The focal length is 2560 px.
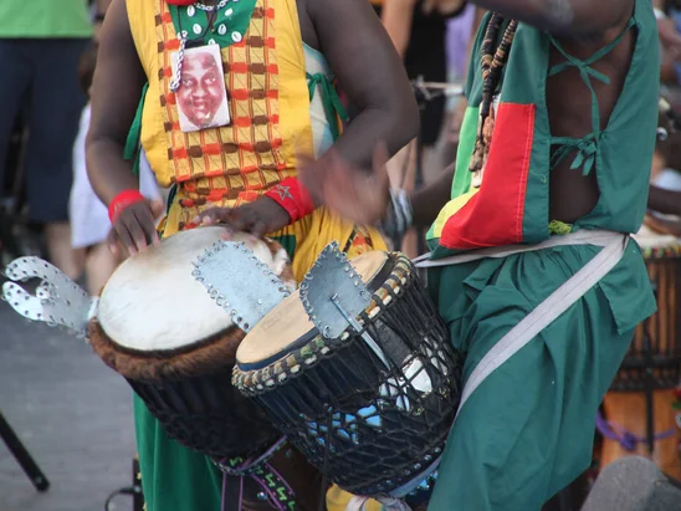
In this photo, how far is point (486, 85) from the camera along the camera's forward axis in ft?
17.2

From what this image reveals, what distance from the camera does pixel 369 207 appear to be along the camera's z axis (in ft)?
15.5

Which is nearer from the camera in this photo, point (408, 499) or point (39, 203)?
point (408, 499)

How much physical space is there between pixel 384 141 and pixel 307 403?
1043 mm

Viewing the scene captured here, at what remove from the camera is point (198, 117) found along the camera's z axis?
18.9 feet

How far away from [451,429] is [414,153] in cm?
749

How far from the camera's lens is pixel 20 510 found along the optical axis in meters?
8.93

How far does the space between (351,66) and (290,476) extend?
0.93 metres

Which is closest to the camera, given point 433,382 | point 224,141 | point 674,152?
point 433,382

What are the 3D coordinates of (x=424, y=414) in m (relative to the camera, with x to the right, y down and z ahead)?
(0.16, 0.30, 4.79)

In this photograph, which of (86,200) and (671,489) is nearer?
(671,489)

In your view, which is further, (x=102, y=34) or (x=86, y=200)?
(x=86, y=200)

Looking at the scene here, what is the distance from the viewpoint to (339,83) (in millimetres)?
5922

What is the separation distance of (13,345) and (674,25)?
3.82m

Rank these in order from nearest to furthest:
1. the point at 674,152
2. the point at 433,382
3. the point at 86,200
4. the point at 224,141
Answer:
the point at 433,382
the point at 224,141
the point at 674,152
the point at 86,200

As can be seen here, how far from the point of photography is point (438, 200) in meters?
5.98

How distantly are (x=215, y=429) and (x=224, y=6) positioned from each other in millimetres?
974

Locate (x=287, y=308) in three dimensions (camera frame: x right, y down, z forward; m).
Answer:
(-0.10, 0.11, 5.04)

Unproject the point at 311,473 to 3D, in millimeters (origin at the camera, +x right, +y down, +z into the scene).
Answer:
(-67, 497, 5847)

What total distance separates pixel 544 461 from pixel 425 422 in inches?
10.1

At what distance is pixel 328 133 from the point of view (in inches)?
233

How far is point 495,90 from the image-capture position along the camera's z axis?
17.3 ft

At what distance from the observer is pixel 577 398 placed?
501cm
